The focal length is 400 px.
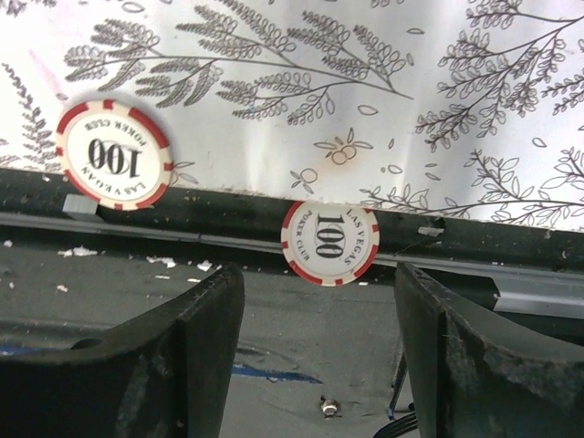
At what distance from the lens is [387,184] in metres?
0.143

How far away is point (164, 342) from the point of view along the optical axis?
0.079 m

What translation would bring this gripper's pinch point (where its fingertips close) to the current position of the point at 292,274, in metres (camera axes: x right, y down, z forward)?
(-0.010, 0.003, 0.015)

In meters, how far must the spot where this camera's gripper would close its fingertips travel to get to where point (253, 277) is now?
0.032

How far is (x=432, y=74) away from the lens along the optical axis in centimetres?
12.3

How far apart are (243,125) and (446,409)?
4.09 inches

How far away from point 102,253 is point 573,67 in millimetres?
184

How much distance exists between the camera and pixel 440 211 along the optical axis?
5.75 inches

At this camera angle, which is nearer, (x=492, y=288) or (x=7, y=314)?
(x=492, y=288)

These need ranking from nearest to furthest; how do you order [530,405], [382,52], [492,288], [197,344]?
[530,405] → [197,344] → [382,52] → [492,288]

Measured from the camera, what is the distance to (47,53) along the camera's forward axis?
130 mm

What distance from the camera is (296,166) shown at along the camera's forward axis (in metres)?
0.142

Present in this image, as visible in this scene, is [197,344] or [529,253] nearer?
[197,344]

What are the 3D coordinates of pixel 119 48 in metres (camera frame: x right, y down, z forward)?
(-0.054, -0.053, 0.128)

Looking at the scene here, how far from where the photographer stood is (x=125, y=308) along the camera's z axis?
0.589 feet

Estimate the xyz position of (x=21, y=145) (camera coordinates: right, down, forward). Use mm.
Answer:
(-95, -26, 146)

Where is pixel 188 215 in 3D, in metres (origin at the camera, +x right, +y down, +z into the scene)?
(-0.045, -0.001, 0.176)

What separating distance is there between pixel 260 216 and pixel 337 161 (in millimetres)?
48

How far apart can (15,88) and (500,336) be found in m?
0.161

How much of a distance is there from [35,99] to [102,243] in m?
0.060

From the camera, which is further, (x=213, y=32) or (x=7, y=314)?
(x=7, y=314)

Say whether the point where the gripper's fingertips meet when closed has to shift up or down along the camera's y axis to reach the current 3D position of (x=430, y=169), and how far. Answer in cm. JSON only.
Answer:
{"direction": "up", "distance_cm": 3.8}

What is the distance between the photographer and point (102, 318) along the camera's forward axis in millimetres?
183

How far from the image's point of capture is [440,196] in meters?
0.143

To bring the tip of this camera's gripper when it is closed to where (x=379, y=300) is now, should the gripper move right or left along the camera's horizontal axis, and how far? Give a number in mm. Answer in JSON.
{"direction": "right", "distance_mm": 27}

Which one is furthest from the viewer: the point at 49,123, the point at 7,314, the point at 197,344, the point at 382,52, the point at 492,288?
the point at 7,314

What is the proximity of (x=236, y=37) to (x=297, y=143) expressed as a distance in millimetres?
38
